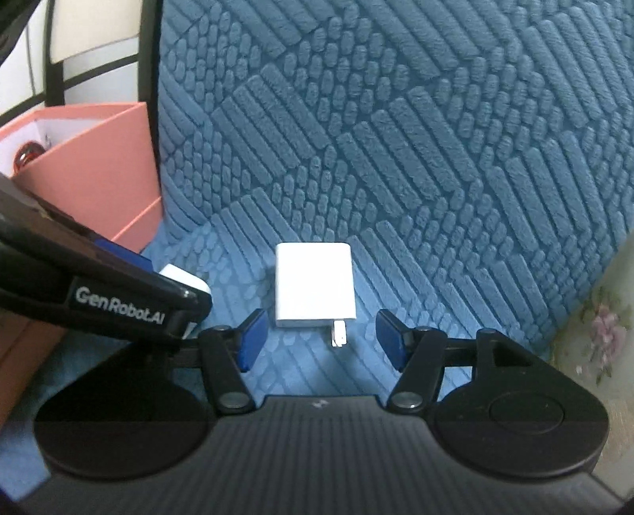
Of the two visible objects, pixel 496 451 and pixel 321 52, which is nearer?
pixel 496 451

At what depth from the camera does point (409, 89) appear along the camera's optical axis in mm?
128

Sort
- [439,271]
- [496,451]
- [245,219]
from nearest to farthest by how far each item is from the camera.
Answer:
[496,451] → [439,271] → [245,219]

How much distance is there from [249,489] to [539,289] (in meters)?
0.186

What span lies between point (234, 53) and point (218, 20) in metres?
0.029

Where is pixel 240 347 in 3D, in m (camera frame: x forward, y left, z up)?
(0.095, 0.028, -0.034)

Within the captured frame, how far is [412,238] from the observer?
16.9cm

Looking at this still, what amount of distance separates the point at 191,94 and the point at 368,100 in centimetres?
11.9

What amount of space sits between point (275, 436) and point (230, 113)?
177mm

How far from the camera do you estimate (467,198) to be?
144mm

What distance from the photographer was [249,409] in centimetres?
5.6

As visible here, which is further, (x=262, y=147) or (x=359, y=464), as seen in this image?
(x=262, y=147)

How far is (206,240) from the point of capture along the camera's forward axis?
21.8 centimetres

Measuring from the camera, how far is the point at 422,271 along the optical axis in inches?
6.94

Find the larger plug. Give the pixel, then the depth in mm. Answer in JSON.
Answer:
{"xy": [313, 285], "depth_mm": 149}

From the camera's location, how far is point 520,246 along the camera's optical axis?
142 millimetres

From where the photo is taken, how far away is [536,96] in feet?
0.329

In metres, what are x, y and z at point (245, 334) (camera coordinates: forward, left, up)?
(0.100, 0.027, -0.030)

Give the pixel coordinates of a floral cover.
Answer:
(602,329)
